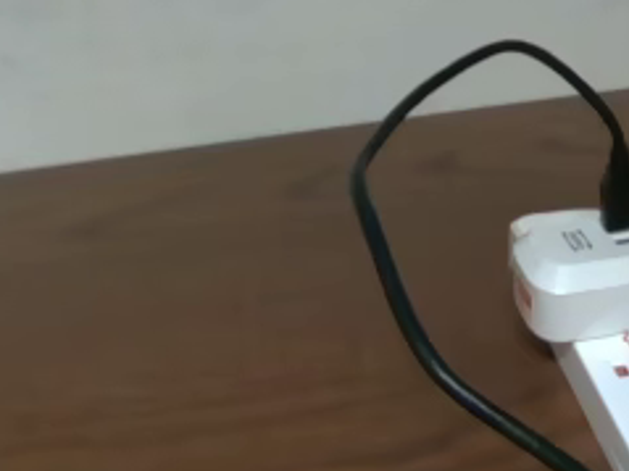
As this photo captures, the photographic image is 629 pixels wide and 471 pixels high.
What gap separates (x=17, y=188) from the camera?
596 millimetres

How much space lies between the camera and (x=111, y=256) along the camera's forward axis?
49.5cm

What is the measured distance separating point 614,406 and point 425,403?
0.079 m

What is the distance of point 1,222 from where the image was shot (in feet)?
1.807

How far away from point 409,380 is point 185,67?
1.035 feet

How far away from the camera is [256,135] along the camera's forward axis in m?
0.619

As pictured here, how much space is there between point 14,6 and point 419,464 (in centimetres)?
41.4

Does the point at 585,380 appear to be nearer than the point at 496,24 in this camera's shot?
Yes

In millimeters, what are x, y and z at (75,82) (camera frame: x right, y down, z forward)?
(-161, -104, 596)

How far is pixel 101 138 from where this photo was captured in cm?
61.6

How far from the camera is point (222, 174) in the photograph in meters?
0.568

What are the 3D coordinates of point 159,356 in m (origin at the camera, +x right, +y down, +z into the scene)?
(-0.072, 0.057, 0.408)

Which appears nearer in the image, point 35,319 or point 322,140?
point 35,319

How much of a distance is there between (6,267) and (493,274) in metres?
0.277

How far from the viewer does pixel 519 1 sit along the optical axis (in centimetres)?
57.9

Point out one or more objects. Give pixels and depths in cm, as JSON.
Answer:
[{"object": "white adapter", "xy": [596, 267], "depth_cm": 33.1}]

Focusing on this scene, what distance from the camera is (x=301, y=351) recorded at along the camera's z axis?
394 millimetres

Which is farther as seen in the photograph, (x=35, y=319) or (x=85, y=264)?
(x=85, y=264)
